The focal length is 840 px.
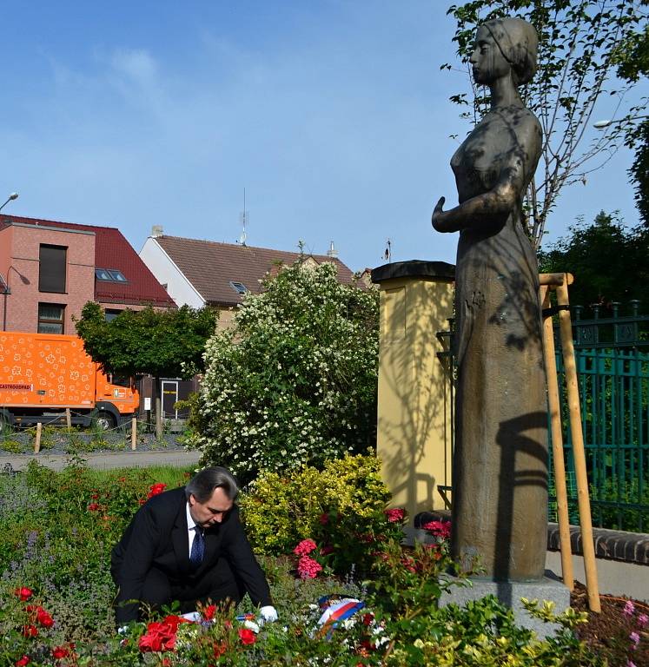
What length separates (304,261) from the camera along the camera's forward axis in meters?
12.7

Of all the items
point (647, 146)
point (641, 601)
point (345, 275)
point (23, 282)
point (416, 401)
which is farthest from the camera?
point (345, 275)

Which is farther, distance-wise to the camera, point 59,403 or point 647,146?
point 59,403

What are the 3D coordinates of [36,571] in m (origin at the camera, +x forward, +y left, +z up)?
(6.12, 2.11, -1.73)

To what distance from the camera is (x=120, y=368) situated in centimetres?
2809

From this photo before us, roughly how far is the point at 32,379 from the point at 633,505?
27.3 metres

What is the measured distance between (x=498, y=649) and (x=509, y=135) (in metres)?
2.56

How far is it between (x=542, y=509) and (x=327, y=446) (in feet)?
16.4

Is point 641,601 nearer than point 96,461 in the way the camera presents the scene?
Yes

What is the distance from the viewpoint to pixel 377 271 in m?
7.73

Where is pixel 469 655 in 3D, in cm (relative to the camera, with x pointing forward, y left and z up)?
(340, -59, -131)

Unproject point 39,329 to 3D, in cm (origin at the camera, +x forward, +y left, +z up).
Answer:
(3841, 1306, 18)

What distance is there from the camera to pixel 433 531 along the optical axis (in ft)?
18.8

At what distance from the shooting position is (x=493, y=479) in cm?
428

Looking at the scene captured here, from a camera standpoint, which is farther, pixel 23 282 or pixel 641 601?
pixel 23 282

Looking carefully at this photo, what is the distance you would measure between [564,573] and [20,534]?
480 centimetres

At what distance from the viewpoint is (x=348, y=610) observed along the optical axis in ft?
14.0

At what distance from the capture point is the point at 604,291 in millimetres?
19766

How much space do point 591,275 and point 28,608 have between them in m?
18.5

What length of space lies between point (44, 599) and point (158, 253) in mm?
42007

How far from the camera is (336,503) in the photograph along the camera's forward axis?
691 centimetres

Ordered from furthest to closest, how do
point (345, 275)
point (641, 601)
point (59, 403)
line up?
1. point (345, 275)
2. point (59, 403)
3. point (641, 601)

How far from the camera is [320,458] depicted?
9.17m
